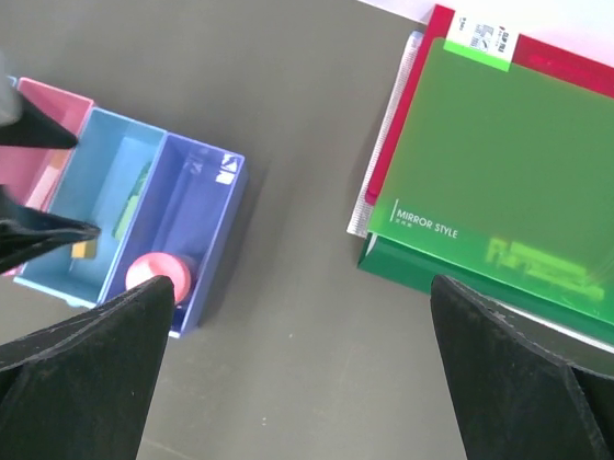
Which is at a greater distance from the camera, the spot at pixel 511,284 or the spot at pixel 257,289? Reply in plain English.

The spot at pixel 257,289 is the more distant one.

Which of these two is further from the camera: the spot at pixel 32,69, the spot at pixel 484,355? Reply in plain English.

My answer is the spot at pixel 32,69.

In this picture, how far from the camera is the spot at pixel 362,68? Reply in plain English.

The camera is 0.476 metres from the spot at pixel 362,68.

